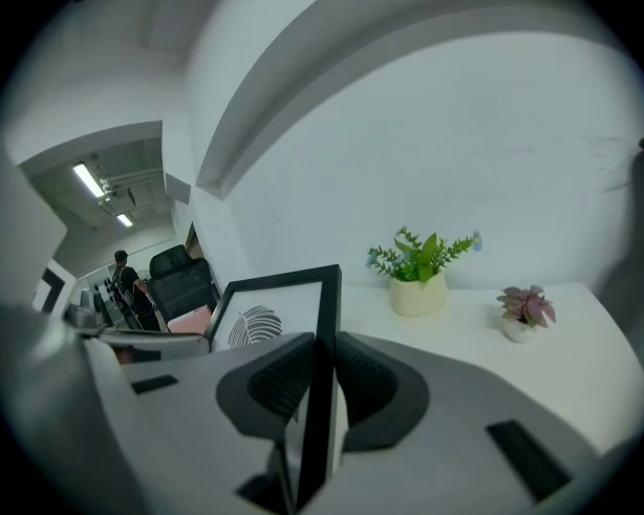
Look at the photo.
the potted green plant at (420,277) camera distance:
26.4cm.
the spot at (193,320) camera depth:
87.0cm.
the spot at (421,196) distance from lens:
31.1cm.
the spot at (424,316) camera distance:
27.9cm.
